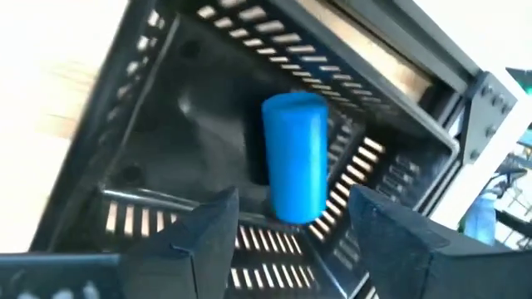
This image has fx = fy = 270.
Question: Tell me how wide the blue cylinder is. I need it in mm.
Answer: ~33 millimetres

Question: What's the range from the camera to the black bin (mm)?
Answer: ~122 millimetres

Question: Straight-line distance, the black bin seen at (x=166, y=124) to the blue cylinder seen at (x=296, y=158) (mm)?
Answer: ~63 millimetres

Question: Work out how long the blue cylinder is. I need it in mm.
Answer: ~71 millimetres

